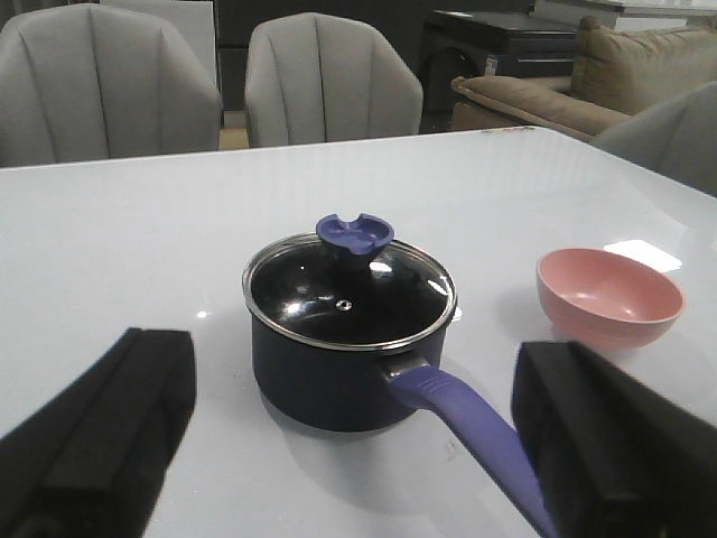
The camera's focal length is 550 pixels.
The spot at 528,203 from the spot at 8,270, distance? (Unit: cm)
About 68.1 cm
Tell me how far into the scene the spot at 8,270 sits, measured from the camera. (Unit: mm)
About 587 mm
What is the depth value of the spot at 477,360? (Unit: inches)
About 19.9 in
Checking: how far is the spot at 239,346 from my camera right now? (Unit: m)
About 0.502 m
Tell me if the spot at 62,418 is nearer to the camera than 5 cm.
Nope
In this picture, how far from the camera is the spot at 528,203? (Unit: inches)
About 32.9 in
